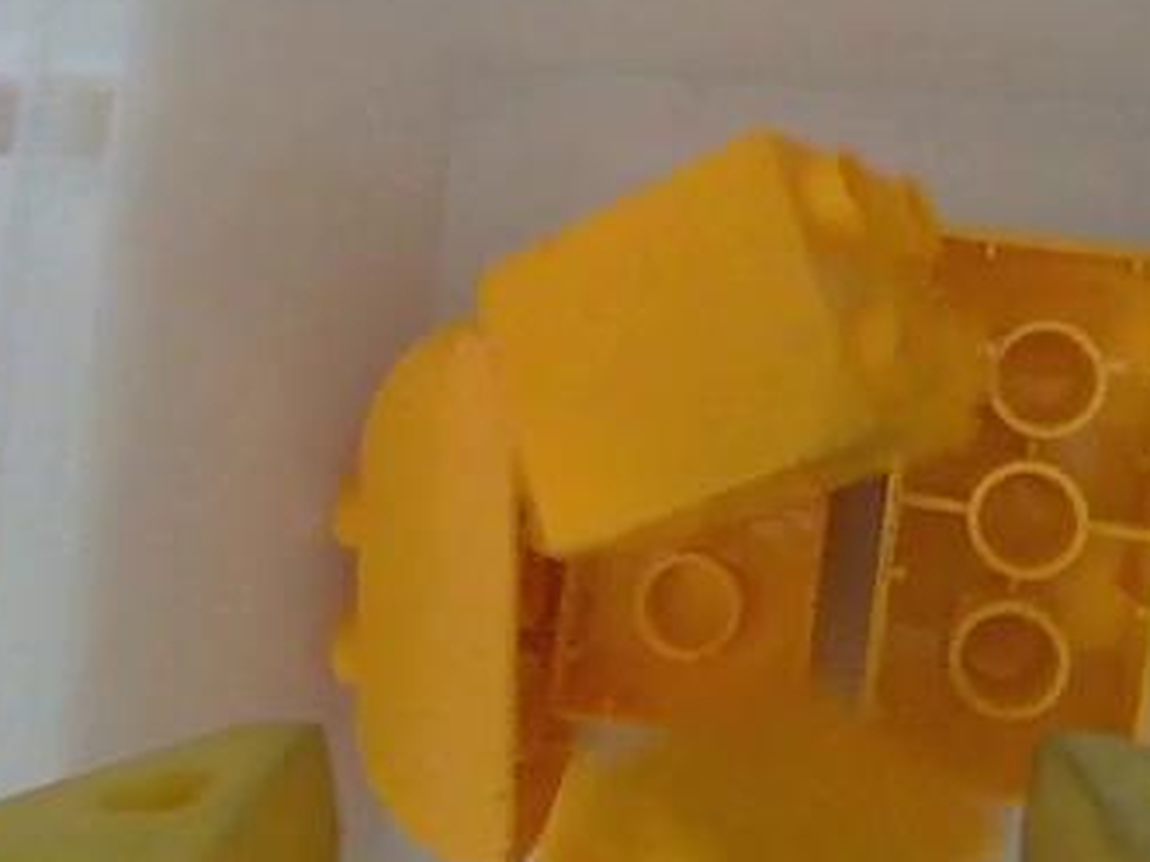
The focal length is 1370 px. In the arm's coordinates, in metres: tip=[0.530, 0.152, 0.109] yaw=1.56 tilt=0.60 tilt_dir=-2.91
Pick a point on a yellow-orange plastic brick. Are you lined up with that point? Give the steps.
Yellow-orange plastic brick: at (677, 628)
Spot straight below the gripper: (774, 661)
Offset right in the picture ≈ -0.011 m
Offset up in the picture ≈ 0.003 m
Picture right, in the arm's axes = (cos(yaw), sin(yaw)) = (cos(1.56), sin(1.56)) = (0.011, 1.000)
Picture up, in the arm's axes = (-sin(yaw), cos(yaw)) = (-1.000, 0.011)
Move = offset right · picture right + offset up · picture up = -0.011 · (0.011, 1.000) + 0.003 · (-1.000, 0.011) = (-0.003, -0.011) m
Goal = tip + move = (0.530, 0.152) + (-0.003, -0.011) = (0.527, 0.141) m
Distance to move = √((-0.003)² + (-0.011)²) = 0.011 m
Lined up (within 0.02 m)? 0.011 < 0.02, so yes
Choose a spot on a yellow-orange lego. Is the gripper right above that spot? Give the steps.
Yellow-orange lego: at (1023, 593)
Spot straight below the gripper: (774, 661)
Offset right in the picture ≈ 0.028 m
Offset up in the picture ≈ 0.008 m
Picture right, in the arm's axes = (cos(yaw), sin(yaw)) = (cos(1.56), sin(1.56)) = (0.011, 1.000)
Picture up, in the arm's axes = (-sin(yaw), cos(yaw)) = (-1.000, 0.011)
Move = offset right · picture right + offset up · picture up = 0.028 · (0.011, 1.000) + 0.008 · (-1.000, 0.011) = (-0.008, 0.028) m
Goal = tip + move = (0.530, 0.152) + (-0.008, 0.028) = (0.522, 0.180) m
Distance to move = √((-0.008)² + 0.028²) = 0.029 m
Lined up (within 0.02 m)? 0.029 ≥ 0.02, so no
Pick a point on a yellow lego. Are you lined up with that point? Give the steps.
Yellow lego: at (722, 351)
Spot straight below the gripper: (774, 661)
Offset right in the picture ≈ -0.001 m
Offset up in the picture ≈ 0.033 m
Picture right, in the arm's axes = (cos(yaw), sin(yaw)) = (cos(1.56), sin(1.56)) = (0.011, 1.000)
Picture up, in the arm's axes = (-sin(yaw), cos(yaw)) = (-1.000, 0.011)
Move = offset right · picture right + offset up · picture up = -0.001 · (0.011, 1.000) + 0.033 · (-1.000, 0.011) = (-0.033, -0.001) m
Goal = tip + move = (0.530, 0.152) + (-0.033, -0.001) = (0.497, 0.151) m
Distance to move = √((-0.033)² + (-0.001)²) = 0.033 m
Lined up (within 0.02 m)? 0.033 ≥ 0.02, so no
